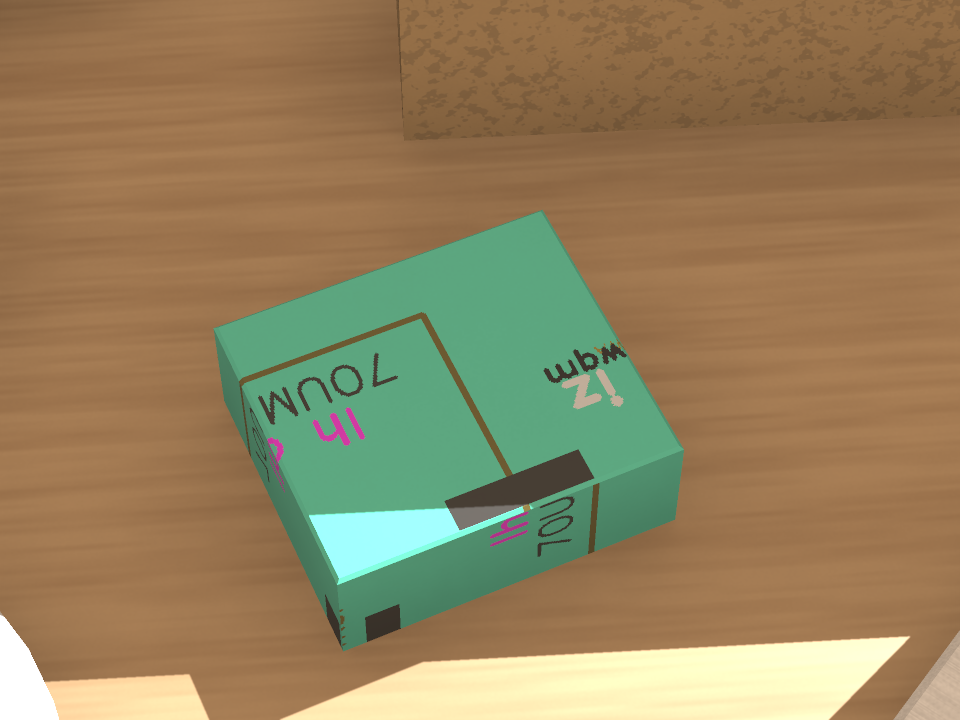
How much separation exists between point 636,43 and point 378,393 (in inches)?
4.38

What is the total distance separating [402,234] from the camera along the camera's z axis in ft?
1.920

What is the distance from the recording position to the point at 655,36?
0.576m

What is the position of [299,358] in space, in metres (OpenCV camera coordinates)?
(-0.038, 0.000, 0.529)

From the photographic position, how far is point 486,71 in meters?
0.582

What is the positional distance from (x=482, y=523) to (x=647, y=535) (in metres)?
0.048

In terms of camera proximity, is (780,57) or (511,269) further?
(780,57)

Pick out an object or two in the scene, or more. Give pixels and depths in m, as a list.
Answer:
- box [447,427]: 0.520 m

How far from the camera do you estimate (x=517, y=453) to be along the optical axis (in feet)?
1.693

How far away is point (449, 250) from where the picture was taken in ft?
1.789

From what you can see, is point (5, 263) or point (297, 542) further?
point (5, 263)

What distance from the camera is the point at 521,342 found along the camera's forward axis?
532 mm

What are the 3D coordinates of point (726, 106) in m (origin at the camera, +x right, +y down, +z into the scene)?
(0.059, -0.060, 0.598)

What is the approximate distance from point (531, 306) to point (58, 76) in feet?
0.485

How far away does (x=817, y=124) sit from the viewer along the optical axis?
604 mm

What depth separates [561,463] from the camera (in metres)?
0.515

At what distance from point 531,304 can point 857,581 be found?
9.1cm

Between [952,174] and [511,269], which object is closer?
[511,269]
